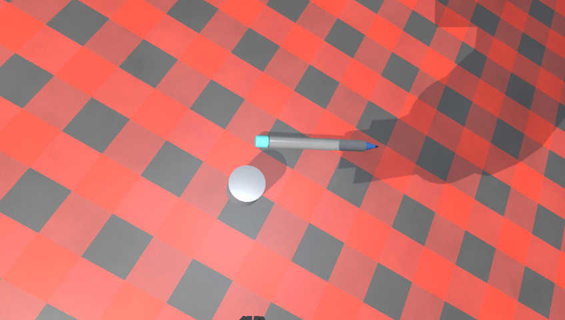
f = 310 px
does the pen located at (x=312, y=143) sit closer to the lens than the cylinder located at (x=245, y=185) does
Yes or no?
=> No.
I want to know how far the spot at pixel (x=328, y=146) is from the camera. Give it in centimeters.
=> About 23.6cm.
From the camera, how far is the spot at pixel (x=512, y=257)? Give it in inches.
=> It's roughly 10.0in from the lens.
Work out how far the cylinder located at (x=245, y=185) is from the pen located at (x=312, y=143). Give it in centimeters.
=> Estimated: 6.4cm.
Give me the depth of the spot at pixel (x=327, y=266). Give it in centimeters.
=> It's roughly 22.0cm from the lens.
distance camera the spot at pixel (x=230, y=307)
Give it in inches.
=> That's 7.9in.
